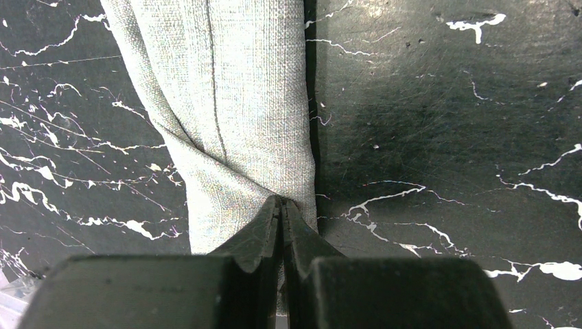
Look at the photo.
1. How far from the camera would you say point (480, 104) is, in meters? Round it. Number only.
0.11
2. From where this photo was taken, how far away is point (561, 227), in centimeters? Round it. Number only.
11
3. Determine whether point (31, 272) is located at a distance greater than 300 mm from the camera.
Yes.
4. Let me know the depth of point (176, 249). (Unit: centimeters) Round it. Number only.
22
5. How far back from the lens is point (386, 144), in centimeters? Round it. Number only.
13
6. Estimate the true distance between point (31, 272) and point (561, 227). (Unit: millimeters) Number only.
526
